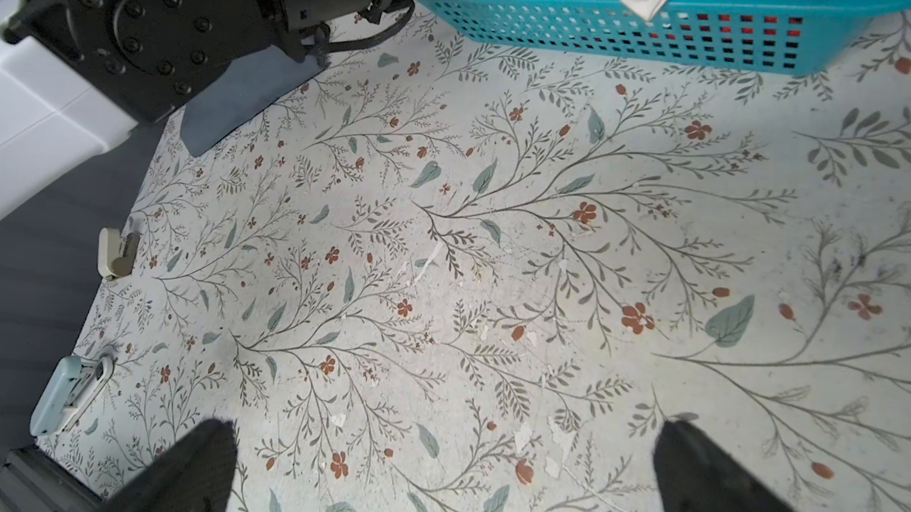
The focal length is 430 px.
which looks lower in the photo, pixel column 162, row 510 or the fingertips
Pixel column 162, row 510
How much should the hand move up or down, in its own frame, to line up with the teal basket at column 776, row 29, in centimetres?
Up by 5.8 centimeters
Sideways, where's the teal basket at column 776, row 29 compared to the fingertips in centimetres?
Right by 17.8 centimeters
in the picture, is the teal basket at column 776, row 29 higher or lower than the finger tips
Higher
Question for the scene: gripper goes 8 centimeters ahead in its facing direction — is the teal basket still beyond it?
Yes
